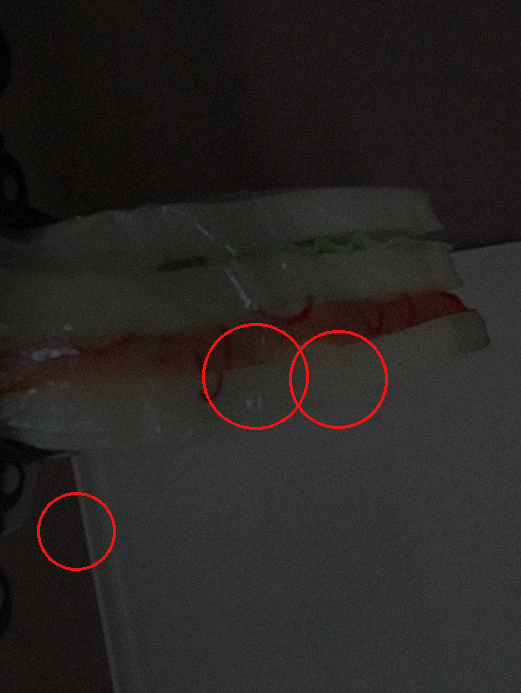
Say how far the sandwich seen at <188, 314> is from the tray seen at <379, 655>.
27.5 cm

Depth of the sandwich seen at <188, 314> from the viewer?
13.4 cm

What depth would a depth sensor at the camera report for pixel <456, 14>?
32.3 cm

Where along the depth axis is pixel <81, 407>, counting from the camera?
12.6 cm

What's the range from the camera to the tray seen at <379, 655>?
34.0 cm

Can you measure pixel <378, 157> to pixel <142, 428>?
24.1 cm

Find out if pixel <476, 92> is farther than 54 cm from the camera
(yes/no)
no

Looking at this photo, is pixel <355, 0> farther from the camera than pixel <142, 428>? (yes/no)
yes

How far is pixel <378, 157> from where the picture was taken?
33.2 cm

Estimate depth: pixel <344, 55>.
33.3 cm

